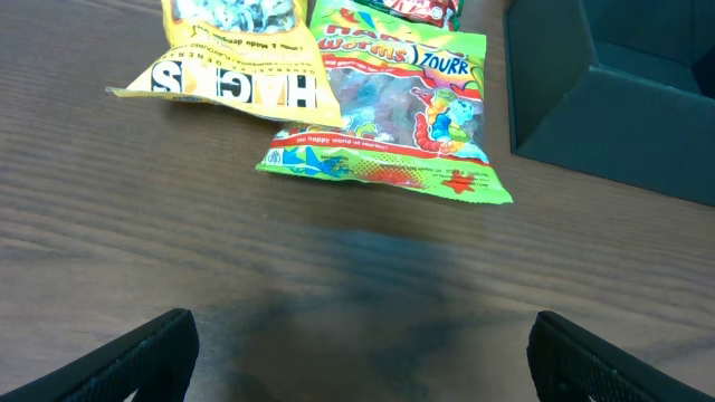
In the pointing direction, the distance still to close between the jaws and the glossy multicoloured Haribo gummy bag seen at [406, 66] is 19.9 cm.
To line the gripper up with the yellow packet seen at [241, 63], it should move 6.9 cm to the left and 5.2 cm up.
In the wrist camera image, pointing straight at the glossy multicoloured Haribo gummy bag seen at [406, 66] requires the gripper to move up.
In the gripper's forward direction, the gap from the tips to the yellow packet seen at [241, 63] measures 15.3 cm.
In the photo, the glossy multicoloured Haribo gummy bag seen at [406, 66] is found to the right of the gripper.
